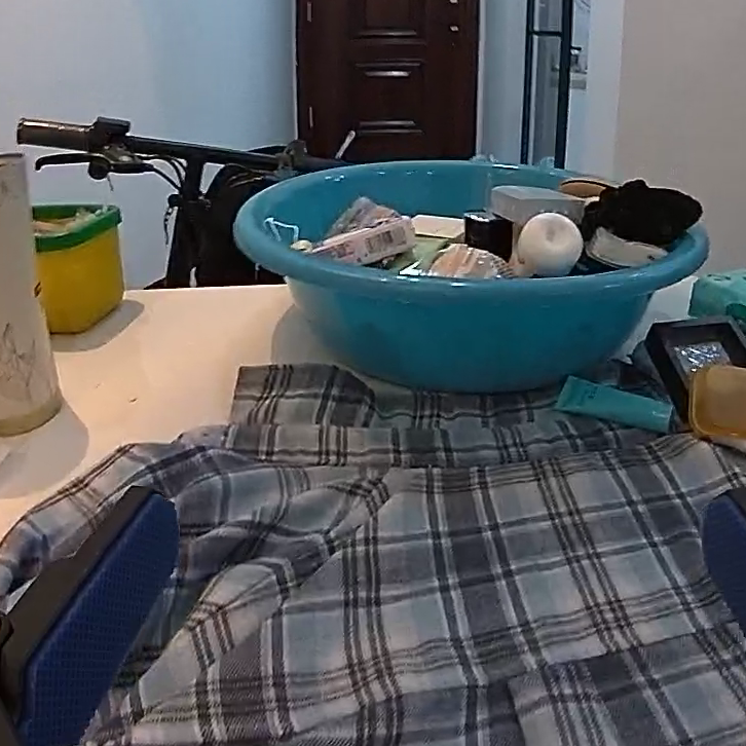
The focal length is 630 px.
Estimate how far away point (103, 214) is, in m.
0.468
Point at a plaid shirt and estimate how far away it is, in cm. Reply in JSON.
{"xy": [440, 682], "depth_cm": 20.3}
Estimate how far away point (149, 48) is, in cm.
149.9
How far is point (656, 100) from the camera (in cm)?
150.6
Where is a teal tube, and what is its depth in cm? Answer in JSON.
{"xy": [588, 400], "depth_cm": 37.1}
